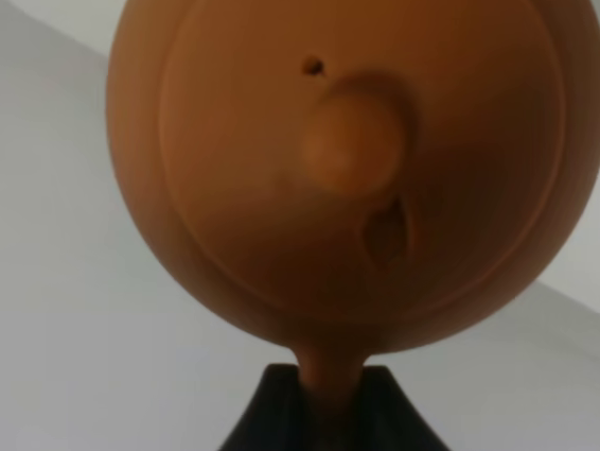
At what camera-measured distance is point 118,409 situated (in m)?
0.419

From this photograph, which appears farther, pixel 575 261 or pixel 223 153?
pixel 575 261

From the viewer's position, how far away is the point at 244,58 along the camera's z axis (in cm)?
9.0

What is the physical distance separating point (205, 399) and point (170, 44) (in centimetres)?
35.2

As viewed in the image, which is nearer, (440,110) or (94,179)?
(440,110)

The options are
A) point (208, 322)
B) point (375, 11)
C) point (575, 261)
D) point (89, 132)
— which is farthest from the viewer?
point (89, 132)

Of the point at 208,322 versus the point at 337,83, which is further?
the point at 208,322

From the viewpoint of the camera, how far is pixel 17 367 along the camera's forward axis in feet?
1.434

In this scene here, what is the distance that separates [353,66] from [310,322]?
40mm

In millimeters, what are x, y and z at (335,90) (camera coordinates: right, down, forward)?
(5, -19, 90)

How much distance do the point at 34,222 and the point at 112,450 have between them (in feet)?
0.563

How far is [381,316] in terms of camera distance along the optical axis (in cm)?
10.2

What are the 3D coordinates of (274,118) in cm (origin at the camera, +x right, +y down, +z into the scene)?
(-0.4, -1.5, 9.2)

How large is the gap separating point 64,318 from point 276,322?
377mm

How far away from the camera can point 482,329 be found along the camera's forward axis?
1.383ft

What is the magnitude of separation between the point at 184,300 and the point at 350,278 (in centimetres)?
35.2

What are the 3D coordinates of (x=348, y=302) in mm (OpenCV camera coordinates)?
(8, 12, 101)

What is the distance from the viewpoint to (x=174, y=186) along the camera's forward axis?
97 millimetres

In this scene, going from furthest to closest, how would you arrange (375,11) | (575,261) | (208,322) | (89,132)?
1. (89,132)
2. (208,322)
3. (575,261)
4. (375,11)

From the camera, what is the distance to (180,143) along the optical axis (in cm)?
9.5

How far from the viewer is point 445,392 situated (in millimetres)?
414

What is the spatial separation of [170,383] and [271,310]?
13.35 inches

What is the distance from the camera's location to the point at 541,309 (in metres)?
0.395
